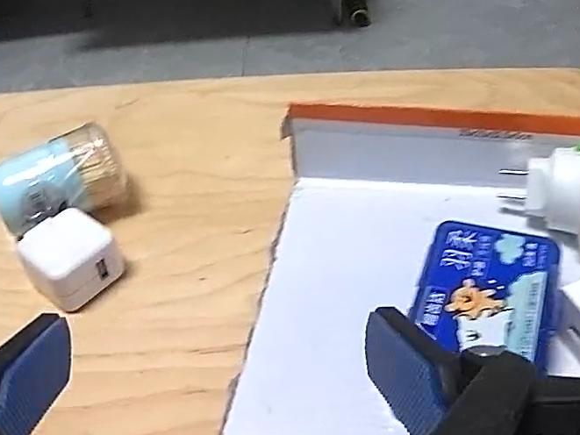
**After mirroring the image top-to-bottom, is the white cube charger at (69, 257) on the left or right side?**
Left.

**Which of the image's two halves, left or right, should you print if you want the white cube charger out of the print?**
Right.

